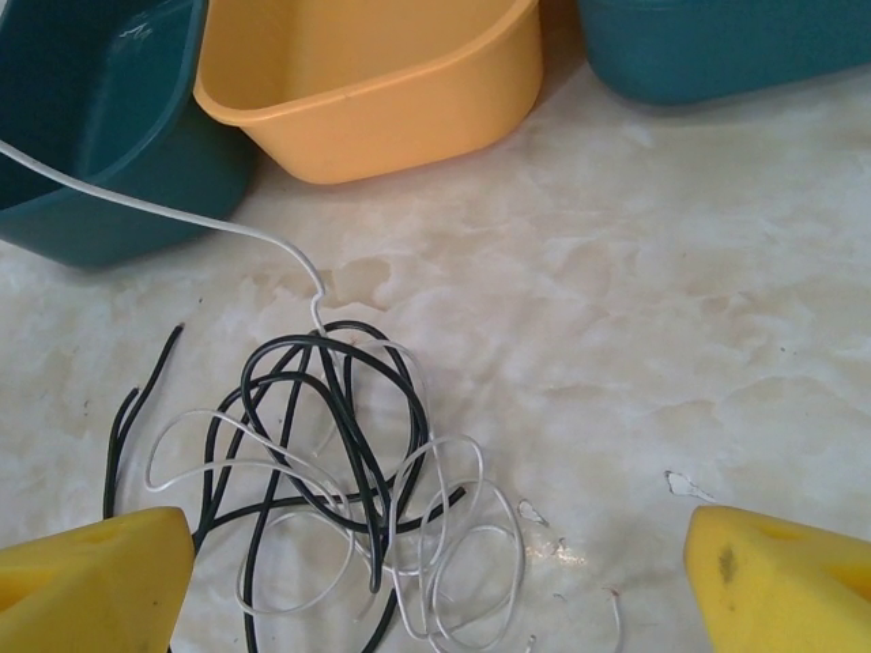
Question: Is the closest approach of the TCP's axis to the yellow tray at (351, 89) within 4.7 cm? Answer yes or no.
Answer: no

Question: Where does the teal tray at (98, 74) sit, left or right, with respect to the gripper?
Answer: left

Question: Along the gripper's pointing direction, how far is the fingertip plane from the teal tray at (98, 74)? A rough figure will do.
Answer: ~35 cm

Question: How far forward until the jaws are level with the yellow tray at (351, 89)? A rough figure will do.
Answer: ~16 cm

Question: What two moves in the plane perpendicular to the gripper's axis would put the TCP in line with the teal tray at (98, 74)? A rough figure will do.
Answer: 24 cm left and 7 cm up

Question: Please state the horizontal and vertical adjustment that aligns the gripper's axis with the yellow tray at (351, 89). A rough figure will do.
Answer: 3 cm left and 7 cm up

